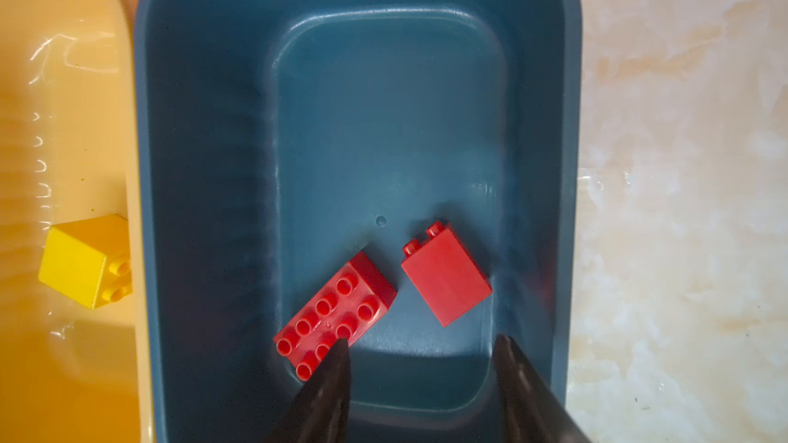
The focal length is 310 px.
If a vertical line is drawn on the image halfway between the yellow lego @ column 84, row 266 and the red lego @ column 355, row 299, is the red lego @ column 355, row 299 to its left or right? right
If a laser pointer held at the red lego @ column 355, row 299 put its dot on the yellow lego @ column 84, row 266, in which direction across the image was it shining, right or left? left
